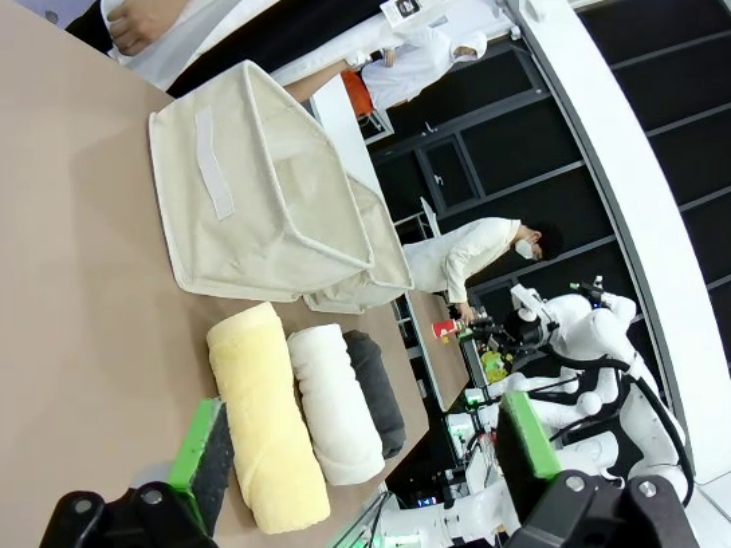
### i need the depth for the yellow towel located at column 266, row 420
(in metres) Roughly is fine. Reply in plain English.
It's roughly 0.4 meters from the lens.

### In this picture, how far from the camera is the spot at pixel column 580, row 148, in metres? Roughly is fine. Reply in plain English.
That's 4.3 meters.

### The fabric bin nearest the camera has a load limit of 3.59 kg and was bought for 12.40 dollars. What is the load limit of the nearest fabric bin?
3.59 kg

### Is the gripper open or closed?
It is open

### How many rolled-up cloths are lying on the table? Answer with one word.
Three

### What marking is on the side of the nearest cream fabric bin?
a pale strip

